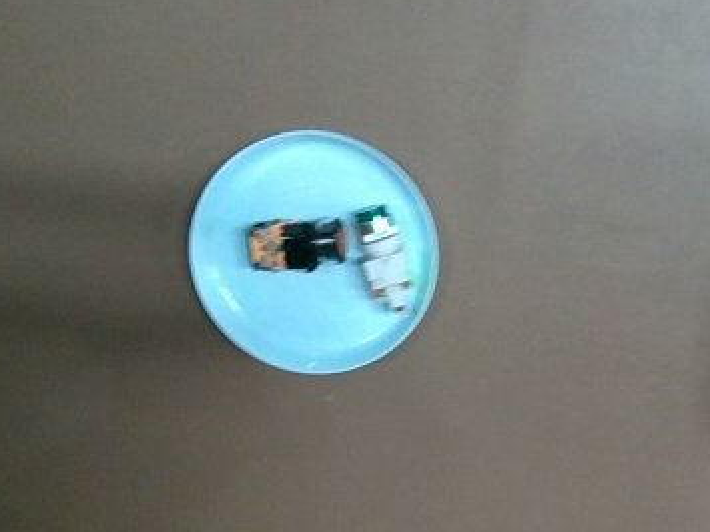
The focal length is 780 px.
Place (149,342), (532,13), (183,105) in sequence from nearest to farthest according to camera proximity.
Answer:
(532,13)
(183,105)
(149,342)

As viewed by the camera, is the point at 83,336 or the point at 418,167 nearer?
the point at 418,167

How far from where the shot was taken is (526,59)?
554mm

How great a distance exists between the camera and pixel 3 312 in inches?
25.33

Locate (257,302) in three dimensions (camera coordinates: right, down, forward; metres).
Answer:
(-0.074, 0.029, 0.613)

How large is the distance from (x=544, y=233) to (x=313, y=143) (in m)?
0.184

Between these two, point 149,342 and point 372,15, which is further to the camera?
point 149,342

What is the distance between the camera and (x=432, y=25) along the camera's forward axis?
558 millimetres

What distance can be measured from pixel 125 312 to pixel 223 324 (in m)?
0.084

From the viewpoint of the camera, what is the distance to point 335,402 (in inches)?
24.73

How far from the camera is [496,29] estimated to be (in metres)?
0.553

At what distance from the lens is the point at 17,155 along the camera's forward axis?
61.4cm

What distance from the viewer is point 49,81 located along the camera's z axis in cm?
59.9

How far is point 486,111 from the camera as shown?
56.6 centimetres

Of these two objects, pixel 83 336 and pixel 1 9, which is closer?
pixel 1 9

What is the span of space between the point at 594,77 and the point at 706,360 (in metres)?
0.236

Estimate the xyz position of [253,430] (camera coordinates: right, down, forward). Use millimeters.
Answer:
(-82, 135, 642)

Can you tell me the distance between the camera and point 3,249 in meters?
0.632

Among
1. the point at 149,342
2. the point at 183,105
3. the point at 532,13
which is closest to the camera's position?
the point at 532,13

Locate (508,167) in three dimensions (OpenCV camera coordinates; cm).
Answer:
(11.4, -7.2, 57.2)

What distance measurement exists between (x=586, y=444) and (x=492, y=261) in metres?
0.171

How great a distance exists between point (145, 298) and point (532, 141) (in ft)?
1.054

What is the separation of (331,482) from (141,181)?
0.928ft
